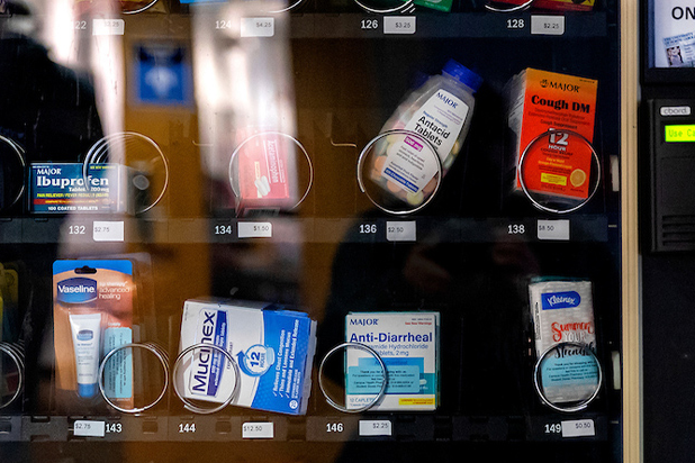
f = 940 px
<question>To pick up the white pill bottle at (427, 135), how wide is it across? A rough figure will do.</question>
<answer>7 cm</answer>
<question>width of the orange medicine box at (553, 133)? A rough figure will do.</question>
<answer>7 cm or so.</answer>
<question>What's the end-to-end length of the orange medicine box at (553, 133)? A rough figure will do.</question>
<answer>Approximately 11 cm.</answer>
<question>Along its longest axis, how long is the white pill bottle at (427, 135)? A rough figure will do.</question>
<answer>About 13 cm.</answer>
